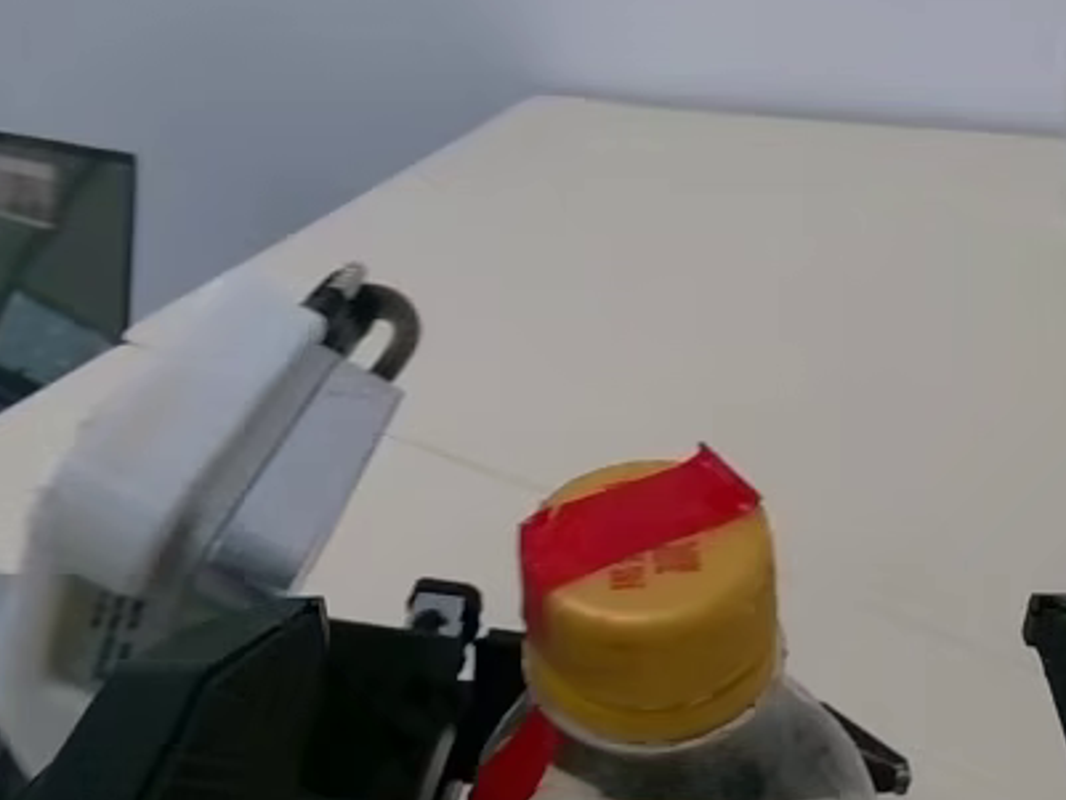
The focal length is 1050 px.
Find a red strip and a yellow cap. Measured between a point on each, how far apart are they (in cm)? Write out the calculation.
Red strip: pixel (575, 538), depth ~ 11.8 cm
Yellow cap: pixel (652, 649), depth ~ 10.9 cm
Offset across the image ~ 1.4 cm
Depth offset = 11.8 - 10.9 = 0.9 cm
Total distance = sqrt(offset across the image**2 + depth offset**2) = sqrt(1.4**2 + 0.9**2) = 1.7 cm
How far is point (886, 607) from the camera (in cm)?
35.0
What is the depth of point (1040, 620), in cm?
10.2
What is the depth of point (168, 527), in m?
0.106
